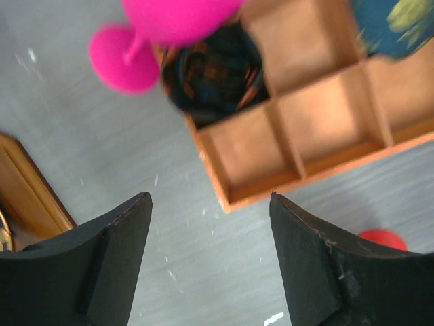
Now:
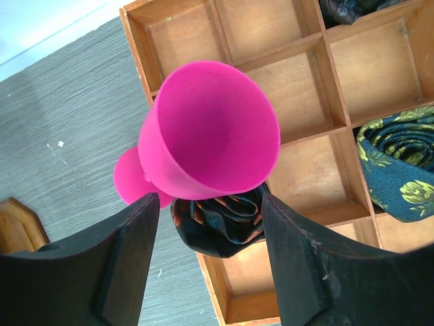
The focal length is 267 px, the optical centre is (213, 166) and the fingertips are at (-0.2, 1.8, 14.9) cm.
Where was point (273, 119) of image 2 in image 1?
out of view
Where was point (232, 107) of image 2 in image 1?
out of view
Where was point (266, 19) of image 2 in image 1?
out of view
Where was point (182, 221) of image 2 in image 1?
[172, 91]
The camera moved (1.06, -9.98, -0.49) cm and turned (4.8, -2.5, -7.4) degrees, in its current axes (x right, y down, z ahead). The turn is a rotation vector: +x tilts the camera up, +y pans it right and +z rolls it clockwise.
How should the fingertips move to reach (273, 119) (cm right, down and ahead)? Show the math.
Match in image 1: out of view, so can't triangulate
Depth ≈ 17.7 cm
Right of the camera = (x − centre x) × depth ÷ focal length = (273 − 213) × 17.7 ÷ 267 = 4.0 cm
Down from the camera = (y − centre y) × depth ÷ focal length = (119 − 166) × 17.7 ÷ 267 = -3.1 cm
Offset = (right, down, depth) − fingertips = (4.0, -3.1, 17.7) − (-0.2, 1.8, 14.9) = (4.2, -4.9, 2.8) cm
Between the fingers? no
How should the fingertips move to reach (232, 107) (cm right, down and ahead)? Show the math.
Match in image 1: out of view, so can't triangulate
Depth ≈ 19.6 cm
Right of the camera = (x − centre x) × depth ÷ focal length = (232 − 213) × 19.6 ÷ 267 = 1.4 cm
Down from the camera = (y − centre y) × depth ÷ focal length = (107 − 166) × 19.6 ÷ 267 = -4.3 cm
Offset = (right, down, depth) − fingertips = (1.4, -4.3, 19.6) − (-0.2, 1.8, 14.9) = (1.6, -6.1, 4.7) cm
Between the fingers? no
